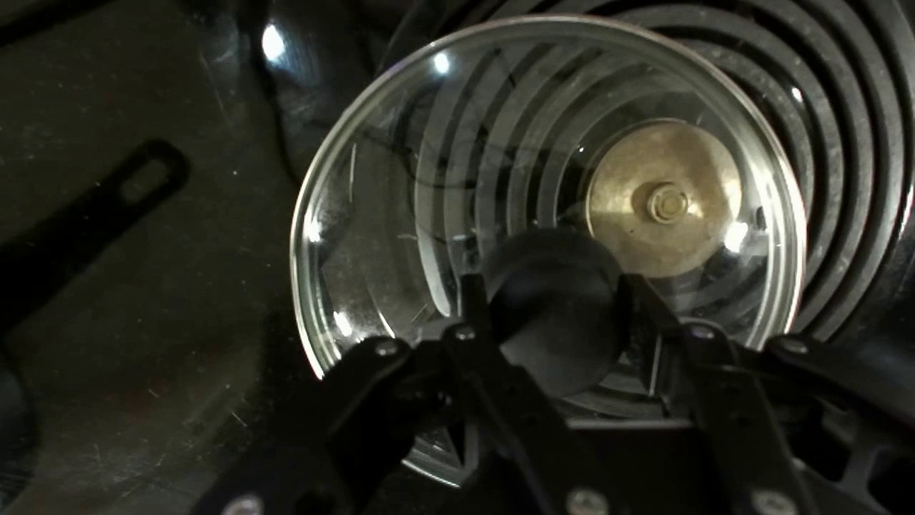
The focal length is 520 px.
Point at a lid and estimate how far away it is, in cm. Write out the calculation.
Position in the image: (554, 122)
Endpoints: (298, 204), (791, 173)
Size in pixels = sqrt((791 - 298)^2 + (204 - 173)^2) = 494 px
True size ≈ 18.8 cm
Depth = focal length * true size / size in pixels = 520 * 18.8 / 494 = 19.8 cm
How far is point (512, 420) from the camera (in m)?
0.088
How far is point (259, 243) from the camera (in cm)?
21.2
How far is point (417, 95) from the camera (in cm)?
19.3
